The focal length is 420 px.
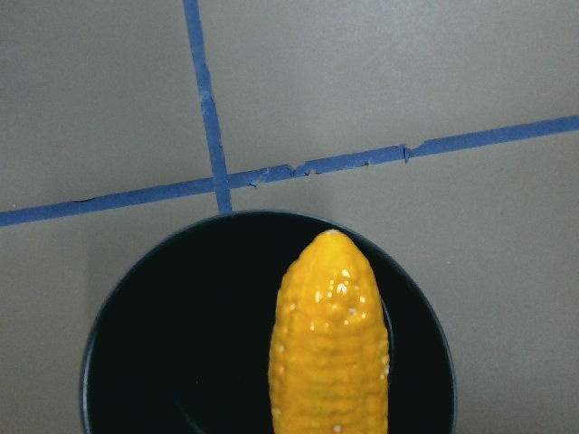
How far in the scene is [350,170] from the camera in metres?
0.285

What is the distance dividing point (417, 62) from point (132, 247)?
23.3cm

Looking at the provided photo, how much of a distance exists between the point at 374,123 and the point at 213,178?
11.6 cm

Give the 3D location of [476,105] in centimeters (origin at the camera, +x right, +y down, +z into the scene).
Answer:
(12.5, -7.5, 28.2)

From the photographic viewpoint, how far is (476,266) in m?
0.279

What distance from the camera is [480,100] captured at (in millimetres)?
282

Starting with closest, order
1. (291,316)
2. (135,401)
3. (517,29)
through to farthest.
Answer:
(291,316), (135,401), (517,29)

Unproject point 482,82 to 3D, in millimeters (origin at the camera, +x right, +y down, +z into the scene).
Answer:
(130, -90, 283)

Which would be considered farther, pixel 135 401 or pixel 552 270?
pixel 552 270

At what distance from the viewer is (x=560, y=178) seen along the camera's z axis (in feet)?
0.914

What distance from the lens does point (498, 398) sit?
276 mm

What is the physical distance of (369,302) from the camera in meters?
0.167

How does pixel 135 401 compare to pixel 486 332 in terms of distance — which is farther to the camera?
pixel 486 332

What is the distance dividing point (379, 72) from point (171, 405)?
0.262 m

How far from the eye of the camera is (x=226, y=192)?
0.945 feet

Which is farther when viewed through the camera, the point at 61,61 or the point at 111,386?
the point at 61,61

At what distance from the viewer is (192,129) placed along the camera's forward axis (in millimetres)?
291

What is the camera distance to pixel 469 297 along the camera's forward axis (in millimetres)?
279

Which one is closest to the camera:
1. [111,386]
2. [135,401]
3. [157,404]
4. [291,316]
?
[291,316]

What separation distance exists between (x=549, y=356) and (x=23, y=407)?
0.358m

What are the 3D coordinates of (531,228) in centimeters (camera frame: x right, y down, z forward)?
(16.0, 0.8, 27.8)

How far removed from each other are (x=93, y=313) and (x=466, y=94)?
29.5 centimetres

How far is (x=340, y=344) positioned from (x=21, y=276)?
9.68 inches
